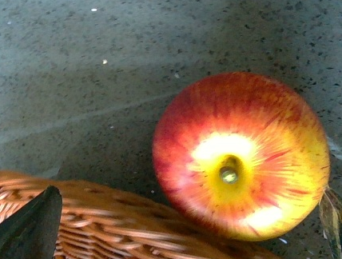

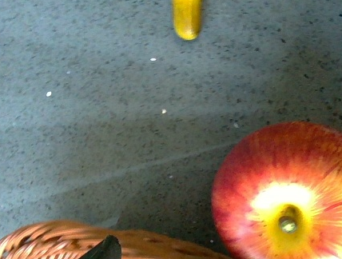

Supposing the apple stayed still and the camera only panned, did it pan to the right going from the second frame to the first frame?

yes

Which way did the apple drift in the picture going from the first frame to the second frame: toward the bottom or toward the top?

toward the bottom

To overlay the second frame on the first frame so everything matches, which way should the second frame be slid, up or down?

up

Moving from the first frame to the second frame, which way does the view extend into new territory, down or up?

up

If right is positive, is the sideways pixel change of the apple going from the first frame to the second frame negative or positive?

positive

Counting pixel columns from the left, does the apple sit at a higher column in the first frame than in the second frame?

no

